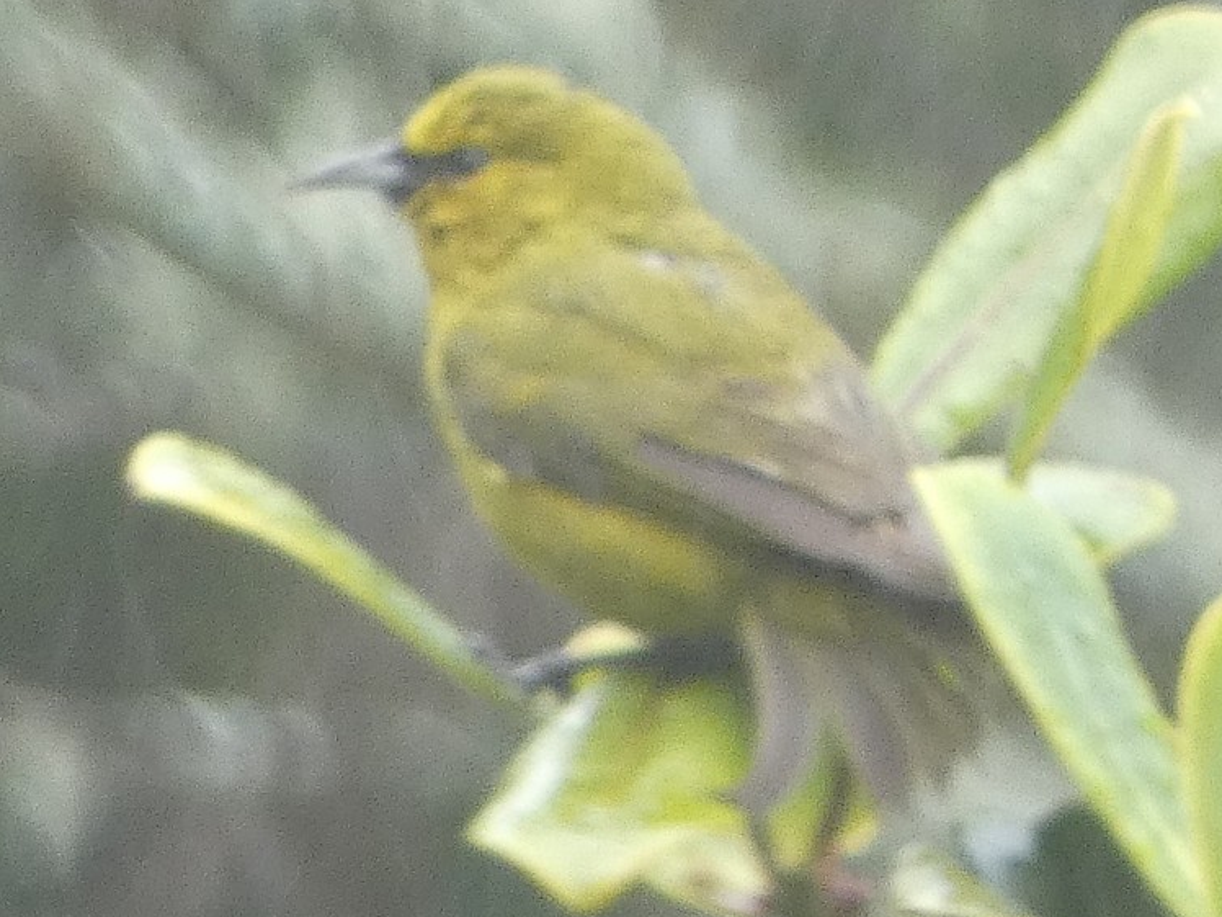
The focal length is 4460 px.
How far does the camera sit from the yellow-green bird located at column 670, row 425?
Answer:
52.0 cm.
depth from camera for pixel column 520, row 479
Answer:
53.5 cm.
Which has the larger depth value, pixel column 370, row 672 or pixel column 487, row 433?
Answer:
Pixel column 370, row 672.
Guess how far pixel column 154, row 666 is from the lens.
Answer:
76.5 cm.
The yellow-green bird located at column 670, row 425 is how far from pixel column 370, row 672?
Answer:
26.0 cm.
